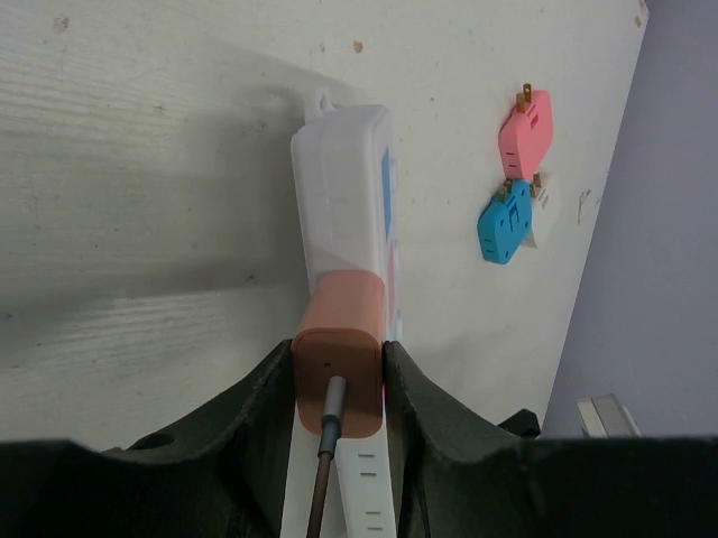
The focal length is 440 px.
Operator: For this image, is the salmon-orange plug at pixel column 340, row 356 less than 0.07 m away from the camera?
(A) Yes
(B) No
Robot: B
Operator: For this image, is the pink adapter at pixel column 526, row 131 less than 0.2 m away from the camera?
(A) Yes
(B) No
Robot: B
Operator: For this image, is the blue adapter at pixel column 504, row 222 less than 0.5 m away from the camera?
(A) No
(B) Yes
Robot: B
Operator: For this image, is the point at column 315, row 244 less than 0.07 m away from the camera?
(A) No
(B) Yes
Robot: A
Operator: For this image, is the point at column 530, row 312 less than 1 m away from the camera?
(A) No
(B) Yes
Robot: B
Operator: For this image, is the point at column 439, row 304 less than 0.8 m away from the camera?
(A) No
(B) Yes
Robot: B
